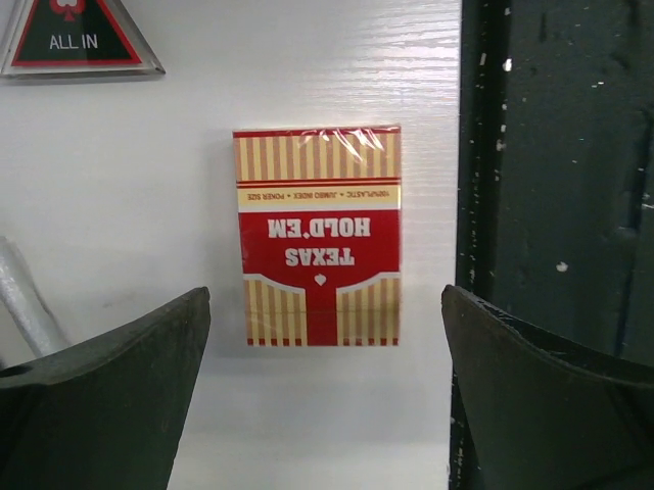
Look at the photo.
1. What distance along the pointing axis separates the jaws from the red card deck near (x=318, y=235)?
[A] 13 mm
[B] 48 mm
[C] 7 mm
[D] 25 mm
[D]
